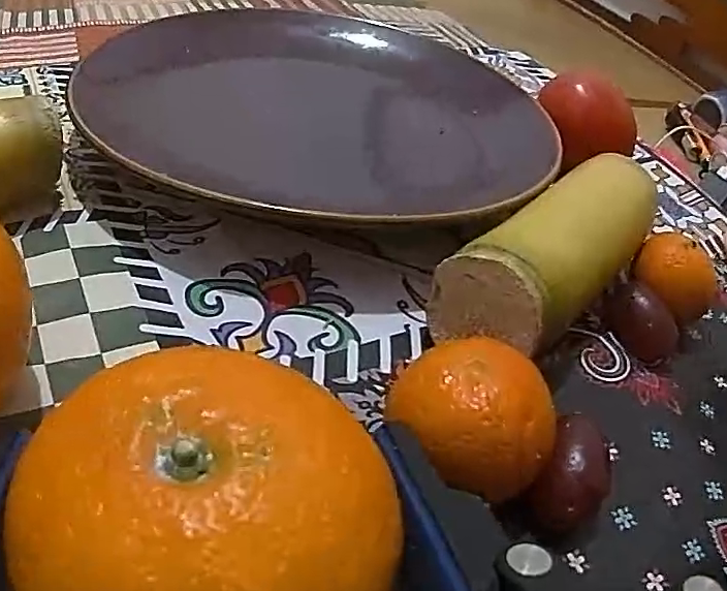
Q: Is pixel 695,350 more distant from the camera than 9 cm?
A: yes
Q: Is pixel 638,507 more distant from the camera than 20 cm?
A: no
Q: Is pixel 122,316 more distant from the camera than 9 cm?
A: yes
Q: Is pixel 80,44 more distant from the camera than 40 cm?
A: yes
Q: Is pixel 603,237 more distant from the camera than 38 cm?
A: no
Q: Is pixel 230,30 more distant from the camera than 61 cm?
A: no
